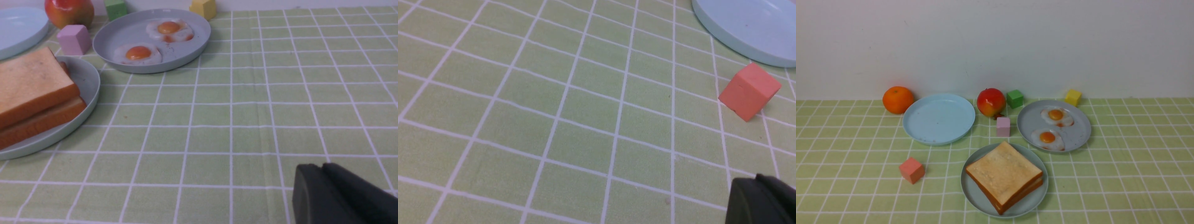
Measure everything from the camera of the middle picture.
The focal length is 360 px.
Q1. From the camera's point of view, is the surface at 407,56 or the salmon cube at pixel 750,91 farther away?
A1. the salmon cube at pixel 750,91

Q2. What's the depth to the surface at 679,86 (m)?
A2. 0.326 meters

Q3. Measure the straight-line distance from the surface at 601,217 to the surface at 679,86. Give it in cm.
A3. 15.7 centimeters

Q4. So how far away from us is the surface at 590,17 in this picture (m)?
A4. 0.361 meters

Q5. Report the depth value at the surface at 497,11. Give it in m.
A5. 0.327 meters

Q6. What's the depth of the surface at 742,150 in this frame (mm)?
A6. 292 millimeters

